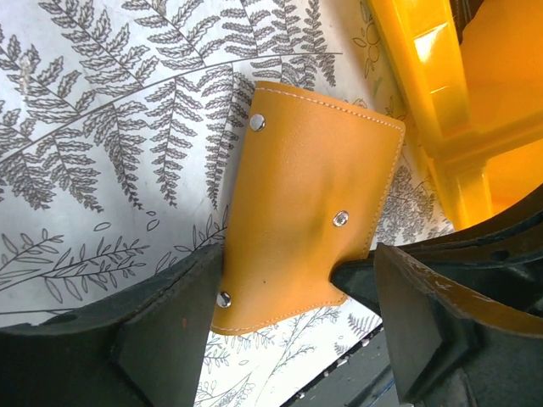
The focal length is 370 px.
Question: Tell me how far into the scene the spot at pixel [310, 27] sits, measured from the camera. Report lengths in millimeters. A rough figure will do.
Answer: 163

Question: Tell me how far it is between the spot at pixel [176, 369] and the spot at pixel [245, 334]. Report lengths in millimeters. A rough figure will do.
Answer: 82

Question: Estimate the distance from the camera to the spot at pixel [191, 127]. Report lengths in millimeters. A rough figure will do.
Answer: 137

Question: Guess how far the spot at pixel [366, 220] is from the lens. Report lengths in millimeters. A rough figure will do.
Answer: 183

